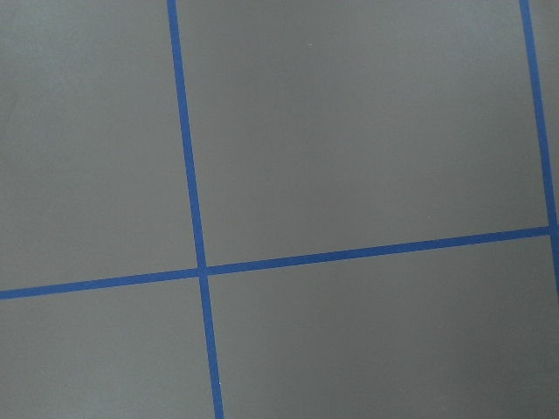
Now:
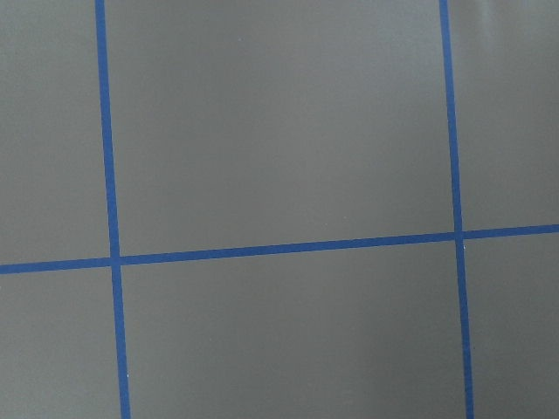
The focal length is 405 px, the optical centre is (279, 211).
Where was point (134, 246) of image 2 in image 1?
[219, 256]
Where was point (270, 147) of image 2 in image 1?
[348, 150]
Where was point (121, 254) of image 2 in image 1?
[208, 264]
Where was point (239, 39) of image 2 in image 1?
[311, 43]
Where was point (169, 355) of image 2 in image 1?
[259, 363]
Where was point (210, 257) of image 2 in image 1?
[293, 263]
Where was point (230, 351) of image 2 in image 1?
[319, 358]
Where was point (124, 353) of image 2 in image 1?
[215, 362]
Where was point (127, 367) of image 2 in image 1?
[218, 376]
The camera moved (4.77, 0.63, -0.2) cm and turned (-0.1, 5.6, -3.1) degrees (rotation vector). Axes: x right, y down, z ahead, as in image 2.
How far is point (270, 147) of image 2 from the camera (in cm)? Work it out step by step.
Same point in image 1: (348, 150)
Lens distortion: small
Without the rotation = (348, 150) rotated by (0.1, -5.6, 3.1) degrees = (311, 153)
Parallax in x = 311 - 270 = 41 px
Pixels from centre = 311 - 279 = 32 px
Depth = (focal length * move right - pixels from centre * move ahead) / parallax = (405 * 4.77 - 32 * (-0.2)) / 41 = (1931.85 - (-6.4)) / 41 = 1938.25 / 41 = 47.3 cm
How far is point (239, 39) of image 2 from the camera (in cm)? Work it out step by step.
Same point in image 1: (311, 43)
Lens distortion: small
Without the rotation = (311, 43) rotated by (0.1, -5.6, 3.1) degrees = (280, 44)
Parallax in x = 280 - 239 = 41 px
Pixels from centre = 280 - 279 = 1 px
Depth = (focal length * move right - pixels from centre * move ahead) / parallax = (405 * 4.77 - 1 * (-0.2)) / 41 = (1931.85 - (-0.2)) / 41 = 1932.05 / 41 = 47.1 cm
